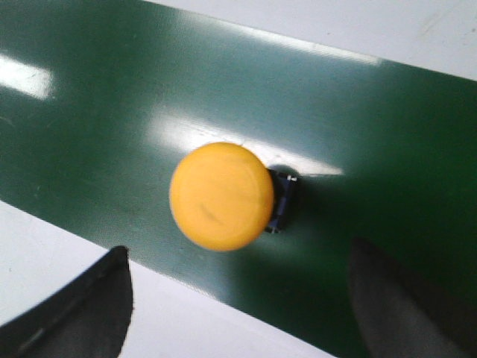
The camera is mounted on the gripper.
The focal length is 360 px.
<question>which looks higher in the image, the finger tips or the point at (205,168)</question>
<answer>the point at (205,168)</answer>
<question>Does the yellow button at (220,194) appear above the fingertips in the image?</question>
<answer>yes</answer>
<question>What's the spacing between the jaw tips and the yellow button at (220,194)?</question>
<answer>2.7 cm</answer>
